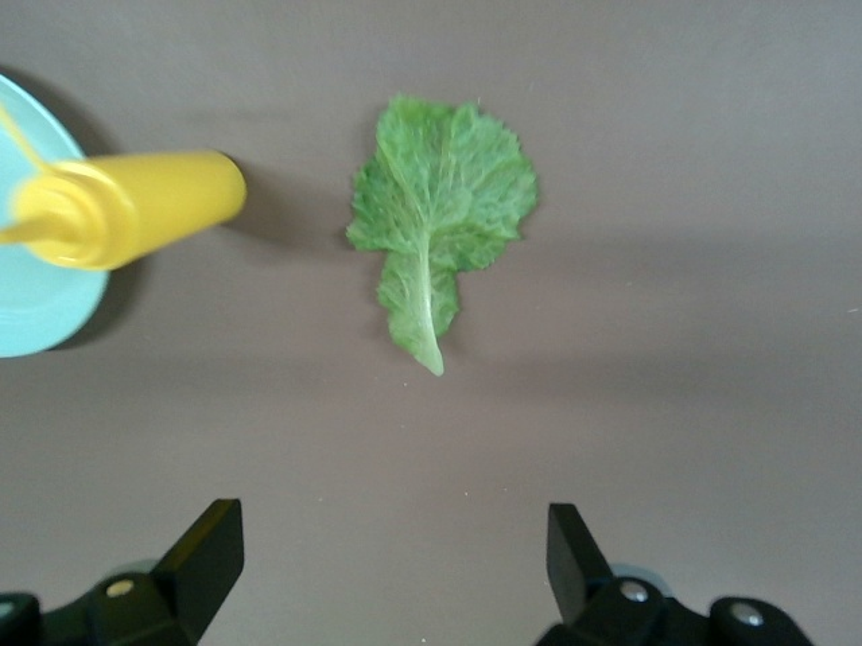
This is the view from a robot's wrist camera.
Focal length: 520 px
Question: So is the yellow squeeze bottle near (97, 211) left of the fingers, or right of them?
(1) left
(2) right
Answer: (1) left

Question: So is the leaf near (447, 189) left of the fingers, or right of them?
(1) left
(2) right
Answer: (2) right

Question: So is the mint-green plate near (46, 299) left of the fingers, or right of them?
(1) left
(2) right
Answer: (1) left

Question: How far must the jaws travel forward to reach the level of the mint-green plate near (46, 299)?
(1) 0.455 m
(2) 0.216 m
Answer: (2) 0.216 m

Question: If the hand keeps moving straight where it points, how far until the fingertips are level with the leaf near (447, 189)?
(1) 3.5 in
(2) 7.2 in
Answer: (2) 7.2 in

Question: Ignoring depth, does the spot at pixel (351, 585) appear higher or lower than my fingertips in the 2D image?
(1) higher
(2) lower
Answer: (2) lower

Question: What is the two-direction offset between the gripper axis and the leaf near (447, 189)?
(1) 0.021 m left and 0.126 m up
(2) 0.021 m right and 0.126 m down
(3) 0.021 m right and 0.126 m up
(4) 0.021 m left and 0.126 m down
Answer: (3) 0.021 m right and 0.126 m up

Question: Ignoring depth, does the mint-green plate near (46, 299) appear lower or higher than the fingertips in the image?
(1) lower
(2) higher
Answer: (2) higher

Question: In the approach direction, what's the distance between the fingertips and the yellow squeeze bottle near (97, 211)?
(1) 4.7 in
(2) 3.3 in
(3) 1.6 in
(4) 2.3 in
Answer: (4) 2.3 in

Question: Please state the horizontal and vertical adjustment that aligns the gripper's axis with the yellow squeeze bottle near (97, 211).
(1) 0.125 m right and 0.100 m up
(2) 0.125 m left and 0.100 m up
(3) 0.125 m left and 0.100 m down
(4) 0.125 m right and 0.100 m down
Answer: (2) 0.125 m left and 0.100 m up

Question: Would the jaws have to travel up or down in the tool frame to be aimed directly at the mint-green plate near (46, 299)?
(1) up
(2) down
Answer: (1) up

